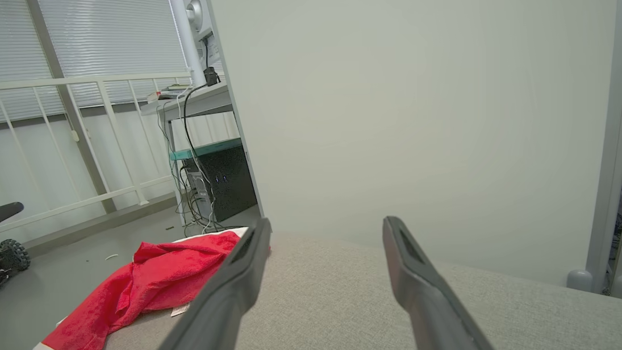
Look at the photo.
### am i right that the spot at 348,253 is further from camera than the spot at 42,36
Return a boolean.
false

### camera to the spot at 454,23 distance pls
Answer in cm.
about 50.5cm

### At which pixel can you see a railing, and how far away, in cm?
72,82, 173.7cm

